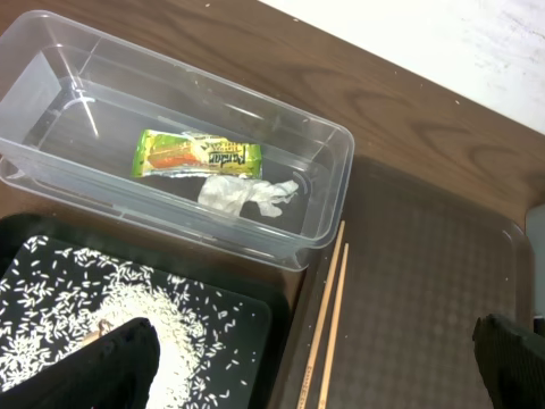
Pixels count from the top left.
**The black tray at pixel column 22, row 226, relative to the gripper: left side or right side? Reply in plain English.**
Left, judging by the image.

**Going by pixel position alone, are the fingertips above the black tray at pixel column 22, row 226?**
No.

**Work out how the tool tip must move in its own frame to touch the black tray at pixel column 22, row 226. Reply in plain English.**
In the end effector's own frame, reaching the black tray at pixel column 22, row 226 takes a move of 10.9 inches left, 3.9 inches down and 9.1 inches forward.

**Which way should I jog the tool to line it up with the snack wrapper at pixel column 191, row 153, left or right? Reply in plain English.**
From what I can see, left.

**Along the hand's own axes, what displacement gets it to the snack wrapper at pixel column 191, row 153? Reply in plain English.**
It's 5.4 inches left, 2.2 inches down and 12.6 inches forward in the gripper's frame.

